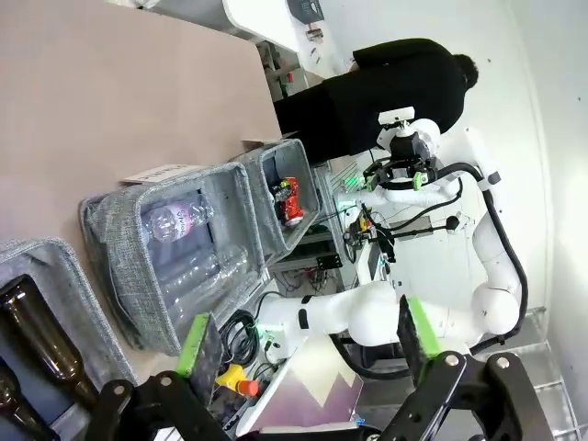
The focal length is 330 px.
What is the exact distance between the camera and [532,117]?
250.9cm

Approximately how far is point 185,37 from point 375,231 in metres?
2.10

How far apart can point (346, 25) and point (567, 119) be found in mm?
2235

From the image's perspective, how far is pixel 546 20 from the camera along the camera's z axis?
164.4 centimetres

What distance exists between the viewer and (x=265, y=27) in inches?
41.33

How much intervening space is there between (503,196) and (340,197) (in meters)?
1.35

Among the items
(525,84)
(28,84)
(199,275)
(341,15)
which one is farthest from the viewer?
(341,15)

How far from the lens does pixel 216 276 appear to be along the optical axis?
1.945 ft

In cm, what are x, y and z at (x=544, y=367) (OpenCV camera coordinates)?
(264.6, 149.7, 258.6)

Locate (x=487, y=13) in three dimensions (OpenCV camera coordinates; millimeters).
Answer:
(1806, -1985, 2289)

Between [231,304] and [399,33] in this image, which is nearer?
[231,304]

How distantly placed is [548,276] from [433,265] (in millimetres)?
1455

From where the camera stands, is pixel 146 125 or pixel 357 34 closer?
pixel 146 125

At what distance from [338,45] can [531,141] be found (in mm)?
2151

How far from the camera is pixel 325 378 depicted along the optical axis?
3.597ft

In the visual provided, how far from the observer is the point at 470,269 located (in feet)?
10.64

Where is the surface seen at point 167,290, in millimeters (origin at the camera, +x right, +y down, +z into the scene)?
(-192, 99, 475)

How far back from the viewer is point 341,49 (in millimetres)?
3003

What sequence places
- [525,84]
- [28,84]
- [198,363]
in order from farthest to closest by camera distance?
[525,84] → [28,84] → [198,363]

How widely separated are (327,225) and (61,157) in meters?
1.70

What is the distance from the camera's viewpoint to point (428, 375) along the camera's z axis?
3.45 inches

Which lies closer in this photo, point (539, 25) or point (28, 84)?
point (28, 84)

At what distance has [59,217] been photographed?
0.34 m
